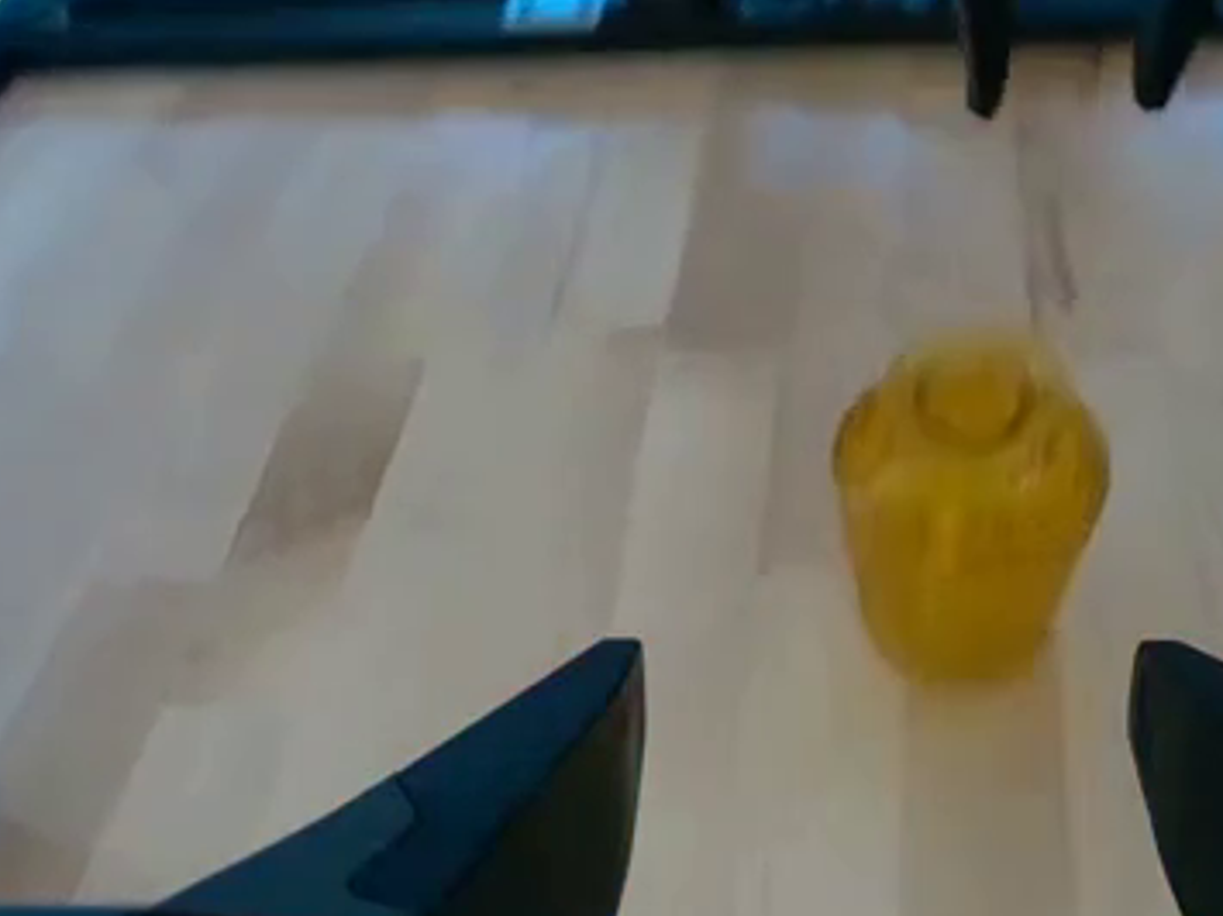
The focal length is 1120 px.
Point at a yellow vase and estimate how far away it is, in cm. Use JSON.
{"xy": [966, 445], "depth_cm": 27.4}
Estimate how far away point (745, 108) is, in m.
0.524
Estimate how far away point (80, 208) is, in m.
0.514
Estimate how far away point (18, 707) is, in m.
0.356
